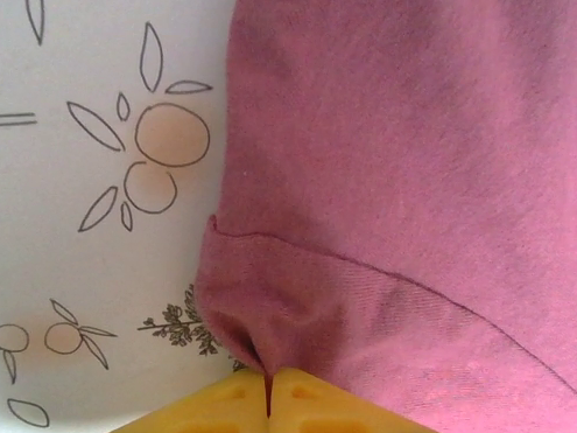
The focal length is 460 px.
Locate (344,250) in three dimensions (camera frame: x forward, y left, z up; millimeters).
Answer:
(90, -11, -7)

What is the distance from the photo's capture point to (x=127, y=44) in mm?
73

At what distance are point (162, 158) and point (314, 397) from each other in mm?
49

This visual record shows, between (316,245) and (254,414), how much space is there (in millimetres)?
33

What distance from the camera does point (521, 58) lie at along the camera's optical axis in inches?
3.50

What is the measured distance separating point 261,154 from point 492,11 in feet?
0.162

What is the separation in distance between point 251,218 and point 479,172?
0.152 ft

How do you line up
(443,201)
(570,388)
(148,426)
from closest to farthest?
1. (148,426)
2. (443,201)
3. (570,388)

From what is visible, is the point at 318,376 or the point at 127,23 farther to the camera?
the point at 318,376

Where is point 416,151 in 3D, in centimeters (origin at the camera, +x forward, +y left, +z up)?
(8.8, -2.4, 1.2)

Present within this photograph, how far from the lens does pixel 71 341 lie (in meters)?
0.083

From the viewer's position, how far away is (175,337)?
8.9 centimetres

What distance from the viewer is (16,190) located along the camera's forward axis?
2.89 inches

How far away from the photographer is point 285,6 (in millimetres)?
76

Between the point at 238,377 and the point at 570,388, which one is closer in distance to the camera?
the point at 238,377

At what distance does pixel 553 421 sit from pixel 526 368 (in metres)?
0.022

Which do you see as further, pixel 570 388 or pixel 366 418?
pixel 570 388

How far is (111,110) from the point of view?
0.074m

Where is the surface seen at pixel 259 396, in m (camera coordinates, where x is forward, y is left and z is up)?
(0.078, 0.005, -0.031)

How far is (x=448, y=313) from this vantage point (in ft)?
0.325

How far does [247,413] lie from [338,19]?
68 mm

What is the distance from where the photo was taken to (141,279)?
8.4cm

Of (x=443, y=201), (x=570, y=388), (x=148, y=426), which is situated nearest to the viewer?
(x=148, y=426)
